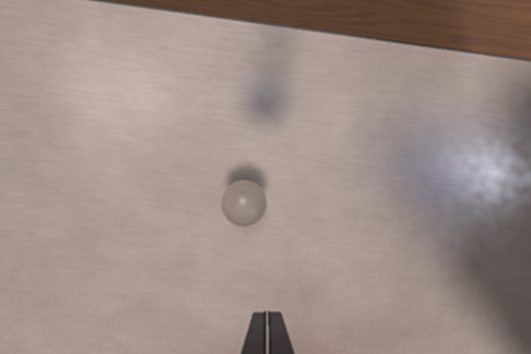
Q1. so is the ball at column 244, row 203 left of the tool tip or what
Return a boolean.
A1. True

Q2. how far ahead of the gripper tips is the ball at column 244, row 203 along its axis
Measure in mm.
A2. That'd be 139 millimeters.

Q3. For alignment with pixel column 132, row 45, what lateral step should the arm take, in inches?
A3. About 4.4 inches to the left.

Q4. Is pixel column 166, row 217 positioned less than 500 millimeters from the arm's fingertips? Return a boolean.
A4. True

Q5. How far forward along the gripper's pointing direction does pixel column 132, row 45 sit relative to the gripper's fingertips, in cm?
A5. Roughly 18.1 centimeters.

